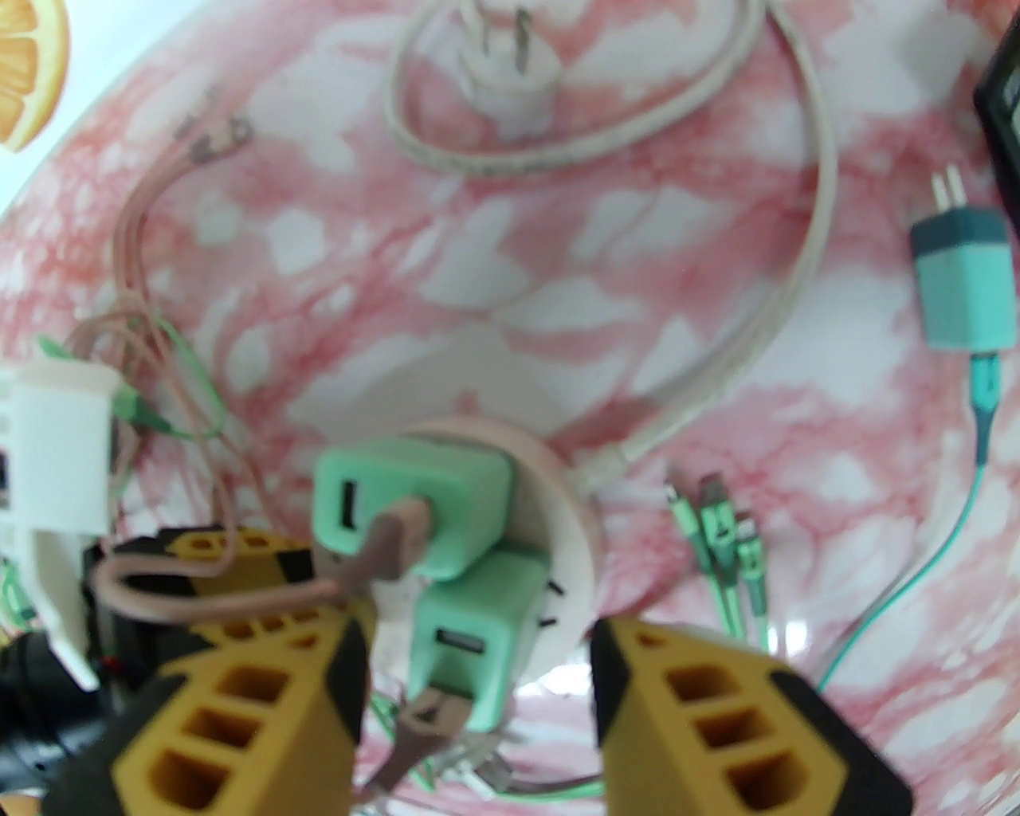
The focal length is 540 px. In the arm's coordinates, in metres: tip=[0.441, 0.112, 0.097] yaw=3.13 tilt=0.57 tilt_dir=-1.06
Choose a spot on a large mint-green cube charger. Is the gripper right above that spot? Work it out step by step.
Large mint-green cube charger: pixel (465, 483)
Spot straight below the gripper: (534, 583)
Offset right in the image ≈ -0.012 m
Offset up in the image ≈ 0.027 m
Image right, in the arm's axes = (cos(yaw), sin(yaw)) = (cos(3.13), sin(3.13)) = (-1.000, 0.012)
Image up, in the arm's axes = (-sin(yaw), cos(yaw)) = (-0.012, -1.000)
Move = offset right × image right + offset up × image up = -0.012 × (-1.000, 0.012) + 0.027 × (-0.012, -1.000) = (0.012, -0.027) m
New position = tip + move = (0.441, 0.112) + (0.012, -0.027) = (0.453, 0.085) m
Distance to move = √(0.012² + (-0.027)²) = 0.030 m
Lined up (within 0.02 m)? 0.030 ≥ 0.02, so no
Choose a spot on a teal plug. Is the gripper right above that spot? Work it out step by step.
Teal plug: pixel (476, 625)
Spot straight below the gripper: (534, 583)
Offset right in the image ≈ -0.010 m
Offset up in the image ≈ -0.006 m
Image right, in the arm's axes = (cos(yaw), sin(yaw)) = (cos(3.13), sin(3.13)) = (-1.000, 0.012)
Image up, in the arm's axes = (-sin(yaw), cos(yaw)) = (-0.012, -1.000)
Move = offset right × image right + offset up × image up = -0.010 × (-1.000, 0.012) + (-0.006) × (-0.012, -1.000) = (0.010, 0.006) m
New position = tip + move = (0.441, 0.112) + (0.010, 0.006) = (0.451, 0.118) m
Distance to move = √(0.010² + 0.006²) = 0.012 m
Lined up (within 0.02 m)? 0.012 < 0.02, so yes
